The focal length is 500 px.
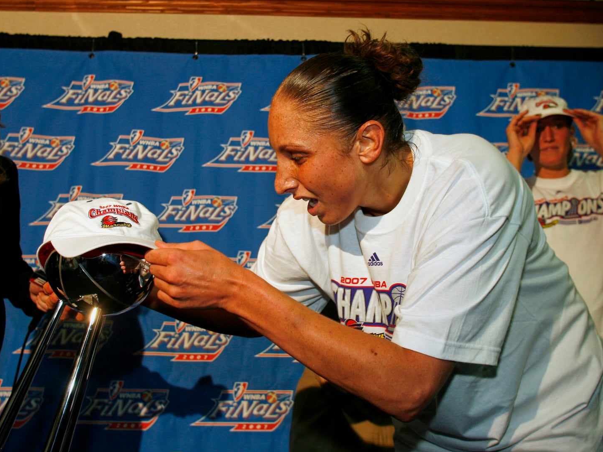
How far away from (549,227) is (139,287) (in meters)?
1.83

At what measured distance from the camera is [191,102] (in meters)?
2.30

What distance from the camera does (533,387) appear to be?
3.52ft

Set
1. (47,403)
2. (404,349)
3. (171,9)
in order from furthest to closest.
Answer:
(171,9) > (47,403) > (404,349)

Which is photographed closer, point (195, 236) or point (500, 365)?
point (500, 365)

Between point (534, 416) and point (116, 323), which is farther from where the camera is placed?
point (116, 323)

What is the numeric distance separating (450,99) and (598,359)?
1552 millimetres

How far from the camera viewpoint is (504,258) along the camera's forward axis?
3.13 ft

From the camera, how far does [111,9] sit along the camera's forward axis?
2.51 meters

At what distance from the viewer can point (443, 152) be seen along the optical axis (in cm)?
107

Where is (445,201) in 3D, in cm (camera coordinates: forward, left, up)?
(99, -28, 5)

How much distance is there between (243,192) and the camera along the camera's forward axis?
227cm

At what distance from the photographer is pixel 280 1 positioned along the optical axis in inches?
101

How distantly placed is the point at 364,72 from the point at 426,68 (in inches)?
49.4

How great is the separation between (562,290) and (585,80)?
176cm

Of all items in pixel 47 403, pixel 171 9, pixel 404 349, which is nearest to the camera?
pixel 404 349

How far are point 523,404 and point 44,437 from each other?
195 cm

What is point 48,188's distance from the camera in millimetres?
2210

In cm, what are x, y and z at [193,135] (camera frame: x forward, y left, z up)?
(228, 49, 41)

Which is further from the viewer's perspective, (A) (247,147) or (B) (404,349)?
(A) (247,147)

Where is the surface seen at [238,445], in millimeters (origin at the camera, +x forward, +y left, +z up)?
(2144, 270, -943)

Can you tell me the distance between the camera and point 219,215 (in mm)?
2245

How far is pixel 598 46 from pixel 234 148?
204 cm
